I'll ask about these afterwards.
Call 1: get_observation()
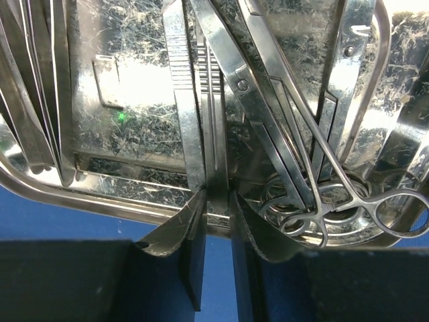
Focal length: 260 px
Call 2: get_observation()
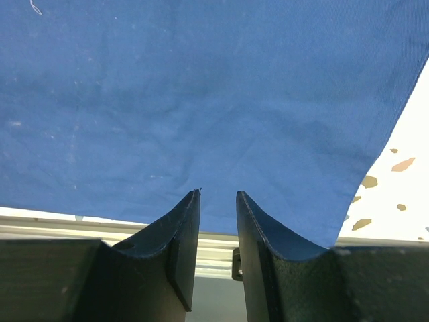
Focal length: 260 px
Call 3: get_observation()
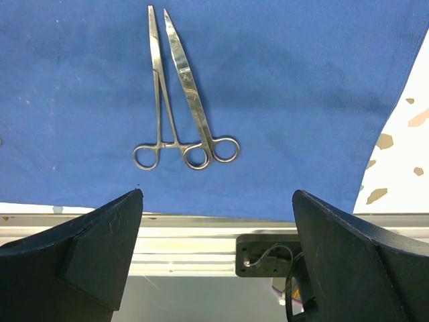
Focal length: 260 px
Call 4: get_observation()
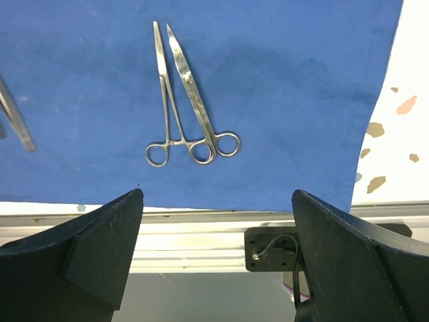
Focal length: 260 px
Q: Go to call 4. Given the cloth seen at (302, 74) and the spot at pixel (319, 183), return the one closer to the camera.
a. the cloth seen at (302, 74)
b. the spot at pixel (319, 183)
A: a
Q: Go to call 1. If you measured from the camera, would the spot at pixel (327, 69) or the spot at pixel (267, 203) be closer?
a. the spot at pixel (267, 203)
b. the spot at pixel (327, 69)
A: b
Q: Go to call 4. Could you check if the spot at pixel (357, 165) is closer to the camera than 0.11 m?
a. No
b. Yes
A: a
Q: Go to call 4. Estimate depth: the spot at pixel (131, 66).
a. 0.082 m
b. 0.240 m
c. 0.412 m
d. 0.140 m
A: b
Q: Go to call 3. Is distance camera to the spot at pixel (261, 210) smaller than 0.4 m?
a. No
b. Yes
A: b
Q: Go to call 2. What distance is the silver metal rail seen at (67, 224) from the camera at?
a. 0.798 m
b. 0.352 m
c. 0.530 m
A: b
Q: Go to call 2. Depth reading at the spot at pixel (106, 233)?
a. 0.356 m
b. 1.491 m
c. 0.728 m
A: a
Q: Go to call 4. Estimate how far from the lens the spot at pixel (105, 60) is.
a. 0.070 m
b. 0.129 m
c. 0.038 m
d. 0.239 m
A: d
